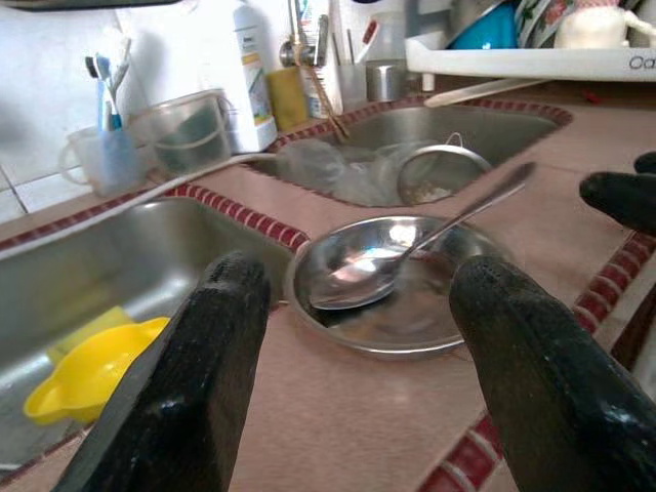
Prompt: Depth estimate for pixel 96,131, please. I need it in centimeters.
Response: 49.9 cm

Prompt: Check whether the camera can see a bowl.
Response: yes

